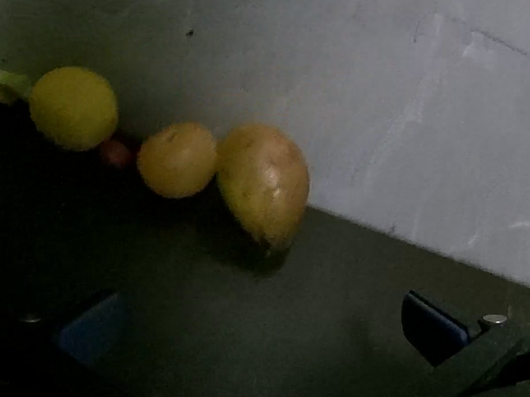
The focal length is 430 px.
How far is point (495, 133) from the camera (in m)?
0.219
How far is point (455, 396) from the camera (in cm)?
6.2
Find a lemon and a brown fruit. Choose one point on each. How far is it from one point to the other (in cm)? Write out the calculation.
Lemon: pixel (73, 103), depth: about 21.9 cm
Brown fruit: pixel (175, 160), depth: about 21.8 cm
Offset in the image plane: about 6.9 cm
Depth offset = 21.9 - 21.8 = 0.1 cm
Total distance = sqrt(offset in the image plane^2 + depth offset^2) = sqrt(6.9^2 + 0.1^2) = 6.9 cm
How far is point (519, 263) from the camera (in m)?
0.261
